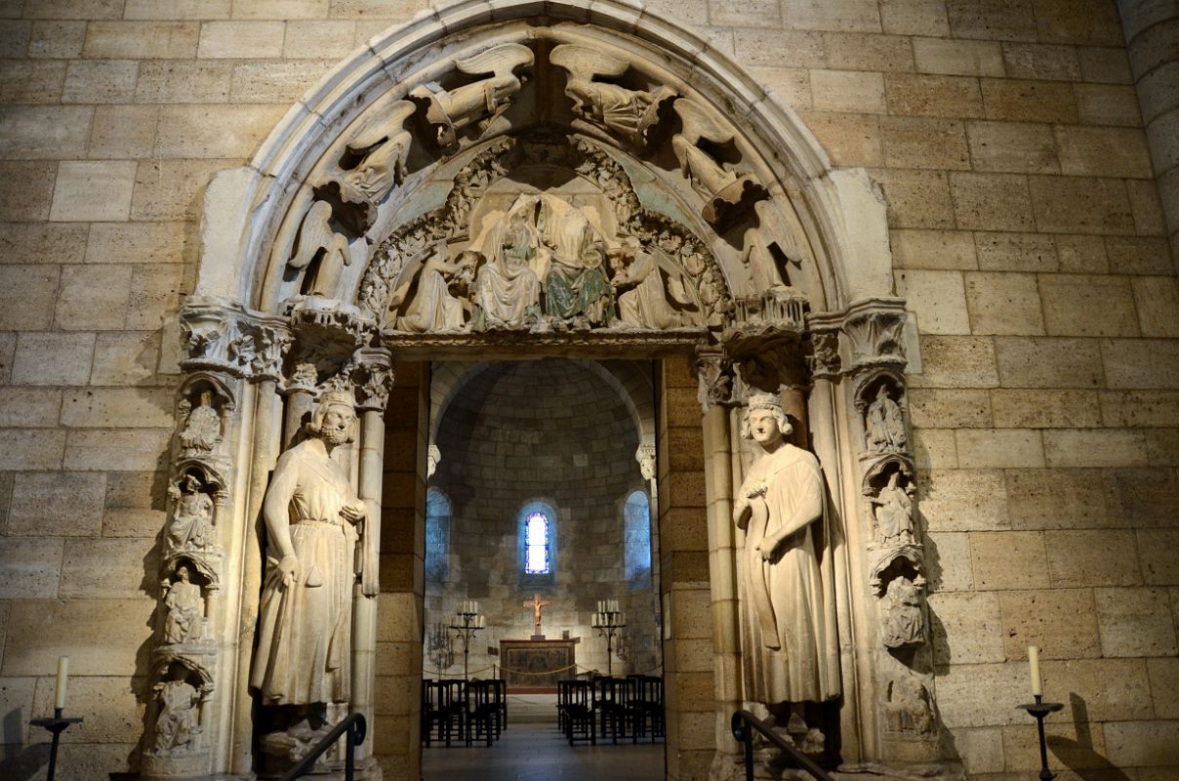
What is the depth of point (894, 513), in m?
4.480
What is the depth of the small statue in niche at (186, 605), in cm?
418.4
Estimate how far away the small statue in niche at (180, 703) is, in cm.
407.0
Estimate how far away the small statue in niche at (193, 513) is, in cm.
427.0
